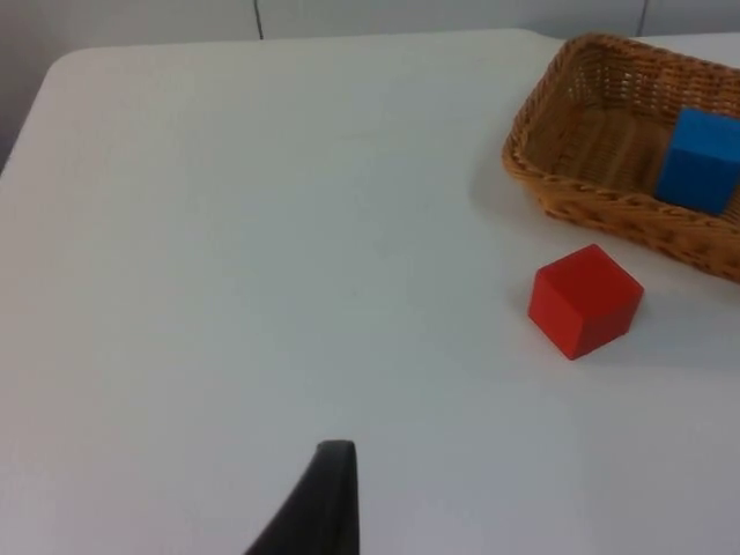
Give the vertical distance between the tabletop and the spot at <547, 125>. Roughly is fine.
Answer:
It's 0.05 m up.
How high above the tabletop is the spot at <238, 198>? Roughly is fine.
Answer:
It's 0.00 m up.
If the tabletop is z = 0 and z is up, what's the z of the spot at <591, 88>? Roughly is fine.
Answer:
It's 0.04 m up.
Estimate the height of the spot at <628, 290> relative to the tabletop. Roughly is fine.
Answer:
It's 0.05 m up.
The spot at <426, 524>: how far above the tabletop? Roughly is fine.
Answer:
Its height is 0.00 m.
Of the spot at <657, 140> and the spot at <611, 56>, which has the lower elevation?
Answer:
It's the spot at <657, 140>.
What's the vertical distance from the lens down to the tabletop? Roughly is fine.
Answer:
It's 0.40 m up.
